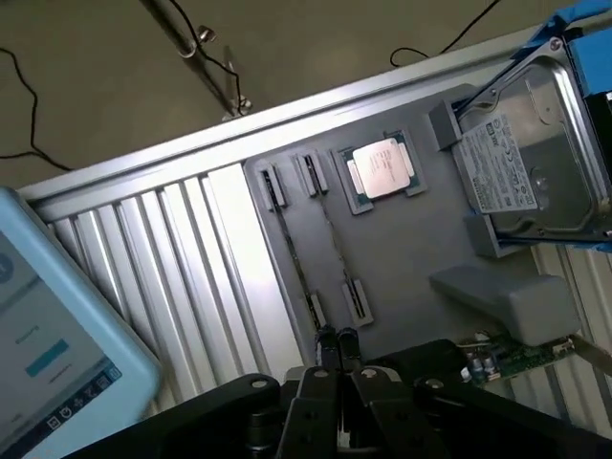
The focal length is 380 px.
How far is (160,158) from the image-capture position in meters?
0.32

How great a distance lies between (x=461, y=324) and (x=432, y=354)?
0.06 m

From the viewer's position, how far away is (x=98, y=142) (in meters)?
1.18

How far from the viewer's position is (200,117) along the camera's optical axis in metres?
1.18

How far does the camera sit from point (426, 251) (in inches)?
12.38

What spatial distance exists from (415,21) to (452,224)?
3.669 ft

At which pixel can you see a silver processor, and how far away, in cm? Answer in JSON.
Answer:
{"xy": [382, 170], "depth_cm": 30.3}

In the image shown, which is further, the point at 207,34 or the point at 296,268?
the point at 207,34

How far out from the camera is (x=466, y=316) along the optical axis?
31.2 cm

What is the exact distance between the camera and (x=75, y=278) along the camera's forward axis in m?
0.29

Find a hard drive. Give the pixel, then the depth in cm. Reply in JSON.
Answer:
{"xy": [531, 166], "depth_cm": 21.2}

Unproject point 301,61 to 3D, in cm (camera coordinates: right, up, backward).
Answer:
(-1.1, 54.4, -118.3)

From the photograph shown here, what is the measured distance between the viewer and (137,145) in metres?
1.18

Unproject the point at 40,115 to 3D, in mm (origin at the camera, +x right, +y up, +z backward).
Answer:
(-843, 378, -1186)

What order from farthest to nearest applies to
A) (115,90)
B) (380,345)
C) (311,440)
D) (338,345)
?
(115,90) → (380,345) → (338,345) → (311,440)

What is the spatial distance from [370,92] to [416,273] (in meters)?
0.16

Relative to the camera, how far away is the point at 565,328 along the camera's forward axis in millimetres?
178

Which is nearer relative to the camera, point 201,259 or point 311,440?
point 311,440

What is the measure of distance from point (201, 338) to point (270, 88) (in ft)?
3.34

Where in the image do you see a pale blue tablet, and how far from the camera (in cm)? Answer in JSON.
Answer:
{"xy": [56, 354], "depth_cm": 29.0}
